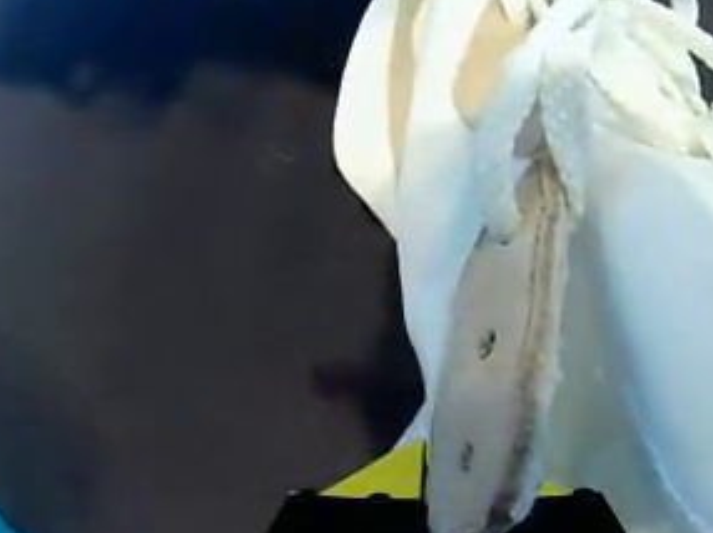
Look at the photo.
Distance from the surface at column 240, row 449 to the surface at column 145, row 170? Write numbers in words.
seven inches

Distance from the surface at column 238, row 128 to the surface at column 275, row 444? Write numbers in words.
seven inches

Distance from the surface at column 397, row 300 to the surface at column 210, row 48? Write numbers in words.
eight inches

